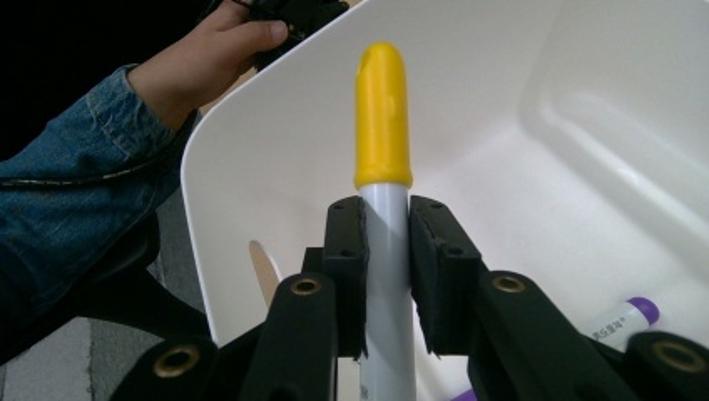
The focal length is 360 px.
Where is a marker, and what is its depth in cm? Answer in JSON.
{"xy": [382, 174], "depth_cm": 9.7}
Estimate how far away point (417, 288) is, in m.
0.087
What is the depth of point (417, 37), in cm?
19.4
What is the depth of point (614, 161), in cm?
23.4
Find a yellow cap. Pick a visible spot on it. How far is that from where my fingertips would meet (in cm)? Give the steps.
Where the fingertips would meet: at (382, 221), depth ≈ 11.2 cm
Yellow cap: at (382, 112), depth ≈ 10.5 cm
Ahead = object depth − fingertip depth = 10.5 − 11.2 = -0.7 cm
Right of the fingertips ≈ -0.1 cm
Down from the fingertips ≈ -3.2 cm
Straight-line distance = √(ahead² + right² + down²) = √((-0.7)² + (-0.1)² + (-3.2)²) = 3.3 cm
